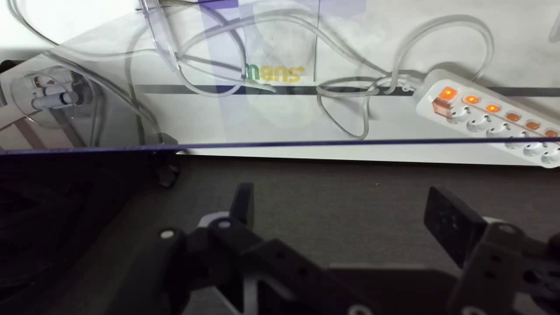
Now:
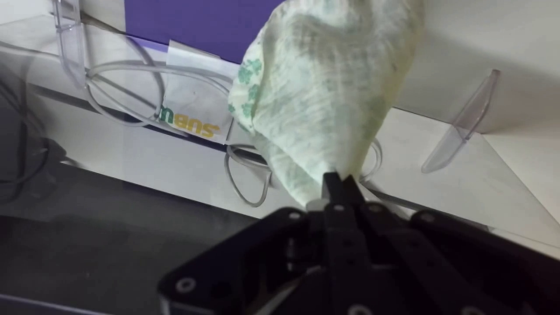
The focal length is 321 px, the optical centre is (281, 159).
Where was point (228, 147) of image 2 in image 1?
[317, 87]
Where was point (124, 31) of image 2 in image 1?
[197, 1]
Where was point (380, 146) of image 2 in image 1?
[488, 28]
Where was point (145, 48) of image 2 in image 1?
[218, 10]
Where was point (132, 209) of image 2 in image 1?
[245, 178]
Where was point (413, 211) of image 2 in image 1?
[548, 97]
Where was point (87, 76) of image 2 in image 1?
[177, 58]
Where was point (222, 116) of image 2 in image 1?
[305, 53]
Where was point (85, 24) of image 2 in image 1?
[164, 7]
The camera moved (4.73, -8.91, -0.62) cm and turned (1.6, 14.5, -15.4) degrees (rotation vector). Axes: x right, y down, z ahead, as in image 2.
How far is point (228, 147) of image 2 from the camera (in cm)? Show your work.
Match in image 1: (317, 87)
Lens distortion: small
Corrected for the turn = (317, 87) rotated by (-1.6, -14.5, 15.4) degrees = (253, 98)
Shift in y = 98 - 147 = -49 px
Pixels from centre = 98 - 159 = -61 px
Depth = (focal length * move down - pixels from centre * move ahead) / shift = (321 * (-8.91) - (-61) * (-0.62)) / (-49) = (-2860.11 - 37.82) / (-49) = -2897.93 / (-49) = 59.1 cm
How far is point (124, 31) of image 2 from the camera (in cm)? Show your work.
Match in image 1: (197, 1)
Lens distortion: small
Corrected for the turn = (197, 1) rotated by (-1.6, -14.5, 15.4) degrees = (155, -30)
Shift in y = -30 - 31 = -61 px
Pixels from centre = -30 - 159 = -189 px
Depth = (focal length * move down - pixels from centre * move ahead) / shift = (321 * (-8.91) - (-189) * (-0.62)) / (-61) = (-2860.11 - 117.18) / (-61) = -2977.29 / (-61) = 48.8 cm
